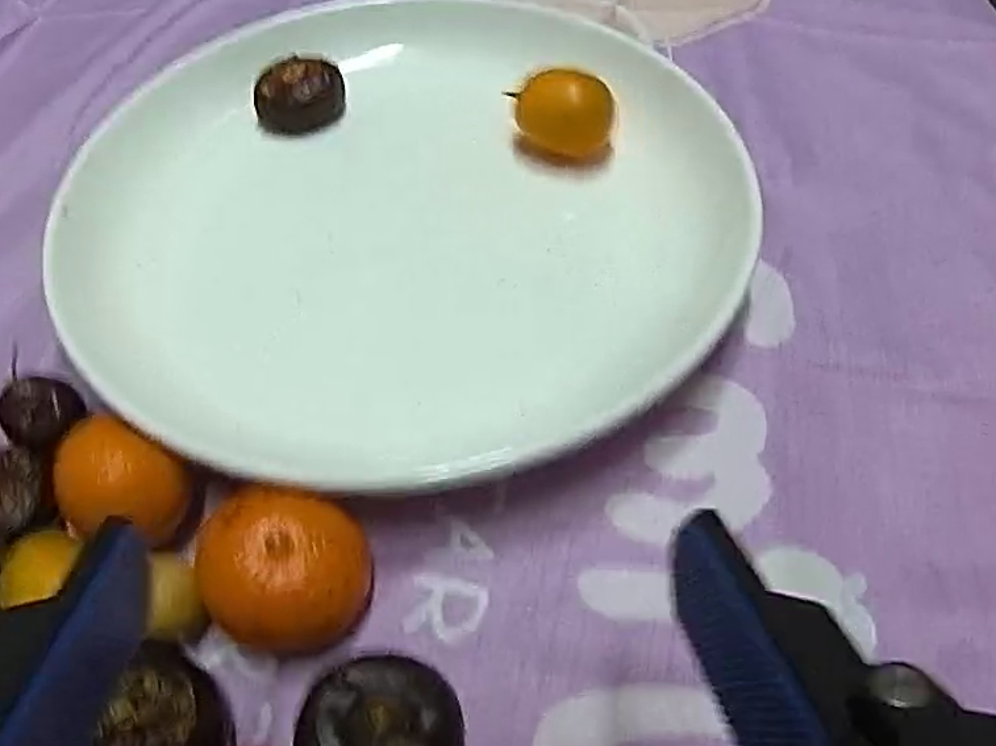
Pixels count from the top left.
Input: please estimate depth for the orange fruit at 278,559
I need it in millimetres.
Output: 189 mm
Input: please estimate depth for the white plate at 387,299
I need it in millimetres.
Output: 276 mm
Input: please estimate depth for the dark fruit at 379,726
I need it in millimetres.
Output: 168 mm
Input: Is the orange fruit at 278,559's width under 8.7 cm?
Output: yes
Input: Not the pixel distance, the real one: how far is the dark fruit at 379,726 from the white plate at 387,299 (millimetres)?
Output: 146 mm
